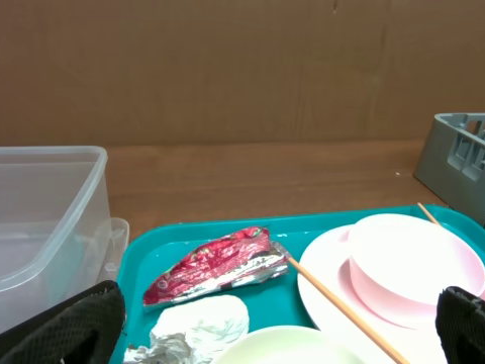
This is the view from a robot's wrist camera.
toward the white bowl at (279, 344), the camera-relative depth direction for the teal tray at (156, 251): closer
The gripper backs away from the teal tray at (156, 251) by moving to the right.
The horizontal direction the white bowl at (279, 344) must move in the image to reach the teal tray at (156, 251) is left.
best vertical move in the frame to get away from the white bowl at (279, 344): up
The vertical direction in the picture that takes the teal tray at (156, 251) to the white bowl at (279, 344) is down.
